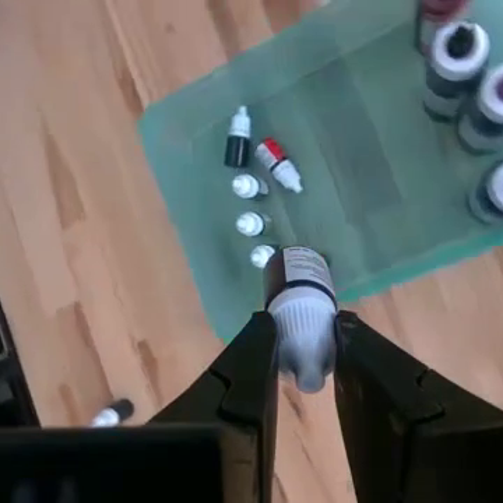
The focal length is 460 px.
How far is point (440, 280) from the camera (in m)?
0.34
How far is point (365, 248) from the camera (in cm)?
35.3
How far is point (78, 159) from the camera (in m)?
0.43
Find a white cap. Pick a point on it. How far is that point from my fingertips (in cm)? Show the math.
Where the fingertips would meet: at (306, 330), depth ≈ 10.9 cm
White cap: at (302, 308), depth ≈ 9.9 cm
Forward = object depth - fingertip depth = 9.9 - 10.9 = -1.0 cm
Right of the fingertips ≈ -0.2 cm
Down from the fingertips ≈ -0.7 cm
Total distance = √(forward² + right² + down²) = √((-1.0)² + (-0.2)² + (-0.7)²) = 1.2 cm
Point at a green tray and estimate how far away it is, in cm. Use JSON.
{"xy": [327, 83], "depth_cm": 35.8}
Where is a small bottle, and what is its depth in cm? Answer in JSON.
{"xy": [500, 109], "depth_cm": 23.6}
